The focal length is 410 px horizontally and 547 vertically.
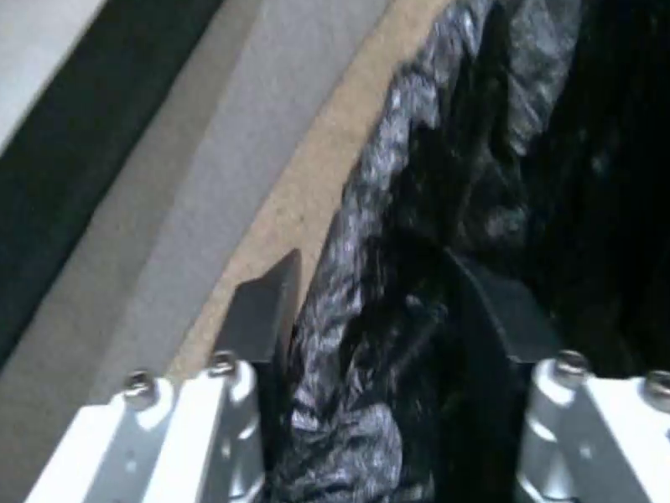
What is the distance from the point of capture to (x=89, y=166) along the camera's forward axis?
0.231m

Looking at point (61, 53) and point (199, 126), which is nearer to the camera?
point (61, 53)

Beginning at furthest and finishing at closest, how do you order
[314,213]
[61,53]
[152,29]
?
[314,213] → [152,29] → [61,53]

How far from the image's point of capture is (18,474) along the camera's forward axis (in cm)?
30.4

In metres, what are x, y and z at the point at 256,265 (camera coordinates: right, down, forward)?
(-0.080, 0.011, 0.418)

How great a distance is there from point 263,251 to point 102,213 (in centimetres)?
16.1

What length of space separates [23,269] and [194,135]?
148 millimetres

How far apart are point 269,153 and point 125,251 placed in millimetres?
153

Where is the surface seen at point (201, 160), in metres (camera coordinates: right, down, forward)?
(-0.112, -0.057, 0.347)

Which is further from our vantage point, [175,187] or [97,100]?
[175,187]

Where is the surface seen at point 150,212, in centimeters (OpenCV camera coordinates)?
(-14.6, -2.3, 32.5)

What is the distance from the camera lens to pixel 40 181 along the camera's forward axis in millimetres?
209

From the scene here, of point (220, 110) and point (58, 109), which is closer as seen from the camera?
point (58, 109)

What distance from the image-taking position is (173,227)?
349mm

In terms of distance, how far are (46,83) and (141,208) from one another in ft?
0.406

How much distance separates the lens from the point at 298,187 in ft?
1.424

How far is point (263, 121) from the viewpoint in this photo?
387 millimetres

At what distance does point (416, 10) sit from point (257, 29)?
0.765 feet

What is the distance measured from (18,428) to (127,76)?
20.9 centimetres

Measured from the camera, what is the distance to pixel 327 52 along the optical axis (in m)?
0.425

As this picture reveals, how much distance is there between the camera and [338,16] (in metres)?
0.421

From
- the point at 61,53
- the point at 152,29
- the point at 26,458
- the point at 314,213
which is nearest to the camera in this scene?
the point at 61,53

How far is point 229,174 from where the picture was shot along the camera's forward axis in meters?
0.378
